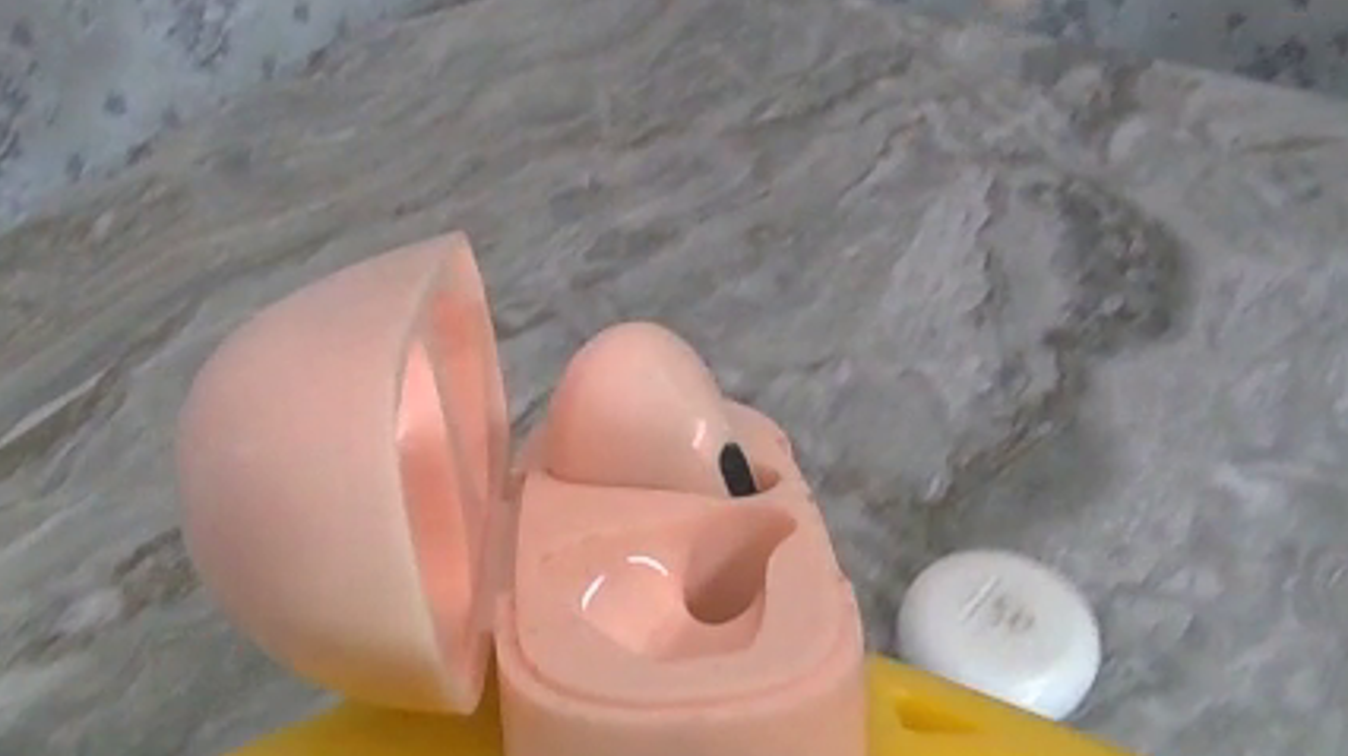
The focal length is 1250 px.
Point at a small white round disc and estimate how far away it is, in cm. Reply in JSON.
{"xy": [988, 621], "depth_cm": 30.8}
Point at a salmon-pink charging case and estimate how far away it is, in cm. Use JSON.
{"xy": [653, 589], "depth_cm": 7.4}
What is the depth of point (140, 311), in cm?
45.6
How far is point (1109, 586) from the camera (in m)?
0.34
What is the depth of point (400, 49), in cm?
63.5
